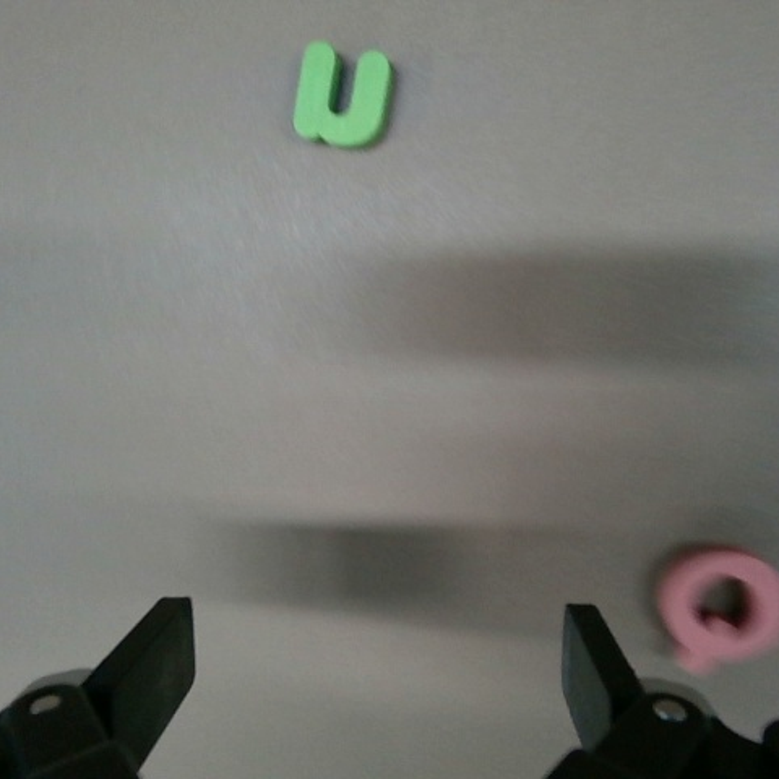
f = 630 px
You point straight at the green letter at (354, 129) after moving 0.7 cm to the left and 13.3 cm up.
The green letter at (354, 129) has a depth from the camera of 16.8 cm.
